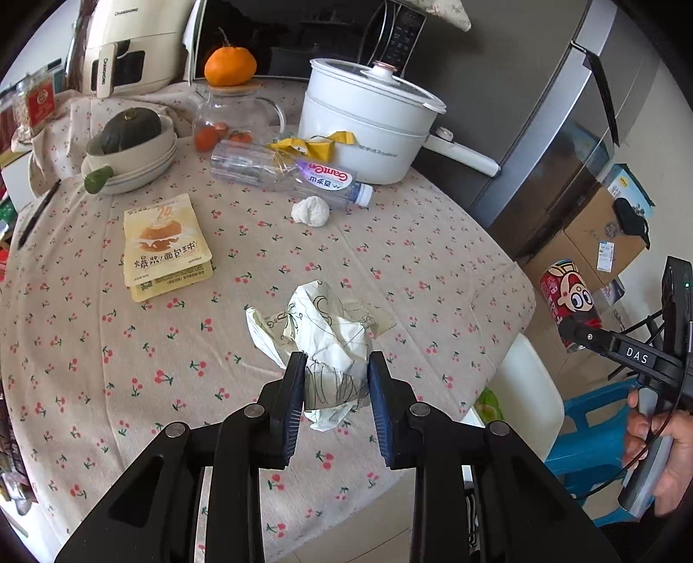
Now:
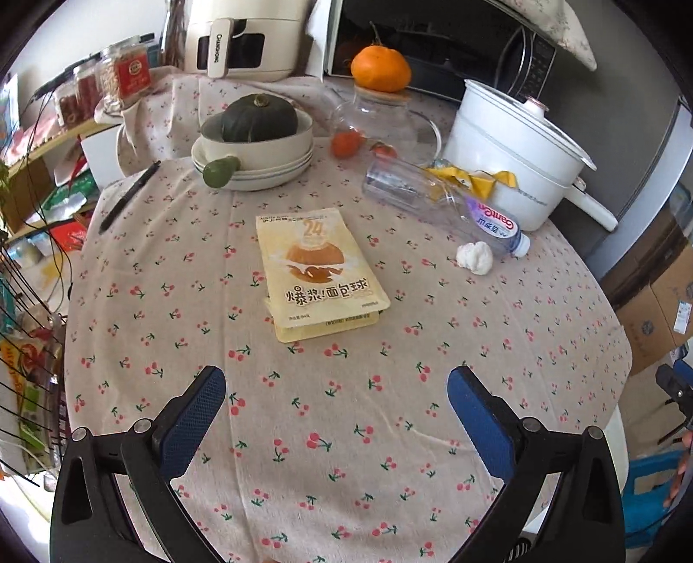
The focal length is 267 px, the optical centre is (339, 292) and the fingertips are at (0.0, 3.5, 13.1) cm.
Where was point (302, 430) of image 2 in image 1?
[151, 369]
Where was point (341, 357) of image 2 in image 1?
[180, 308]
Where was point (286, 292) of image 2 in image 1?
[135, 262]
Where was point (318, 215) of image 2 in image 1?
[170, 201]
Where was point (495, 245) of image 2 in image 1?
[332, 198]
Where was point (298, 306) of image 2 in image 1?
[141, 270]
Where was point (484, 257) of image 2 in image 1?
[316, 209]
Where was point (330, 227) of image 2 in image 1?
[177, 208]
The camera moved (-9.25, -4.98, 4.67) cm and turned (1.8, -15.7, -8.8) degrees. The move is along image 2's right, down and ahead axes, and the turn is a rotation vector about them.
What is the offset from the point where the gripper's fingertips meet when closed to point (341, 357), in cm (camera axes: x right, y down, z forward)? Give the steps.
Match in image 1: (180, 308)
Lens distortion: too large to triangulate
Estimated depth ≈ 21.5 cm
Right of the camera ≈ 0.2 cm
Down from the camera ≈ 5.4 cm
From the fingertips = (right, down, depth) - fingertips = (0.2, 5.4, 21.5) - (0.0, 3.5, 13.1) = (0.2, 1.9, 8.4) cm
Between the fingers? no
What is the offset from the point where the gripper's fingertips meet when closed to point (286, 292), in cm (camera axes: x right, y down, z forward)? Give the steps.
Match in image 1: (135, 262)
Lens distortion: too large to triangulate
Estimated depth ≈ 21.0 cm
Right of the camera = (x - centre x) × depth / focal length = (286 - 339) × 21.0 / 267 = -4.2 cm
Down from the camera = (y - centre y) × depth / focal length = (292 - 292) × 21.0 / 267 = 0.0 cm
From the fingertips = (right, down, depth) - fingertips = (-4.2, 0.0, 21.0) - (0.0, 3.5, 13.1) = (-4.2, -3.5, 7.9) cm
Between the fingers? no
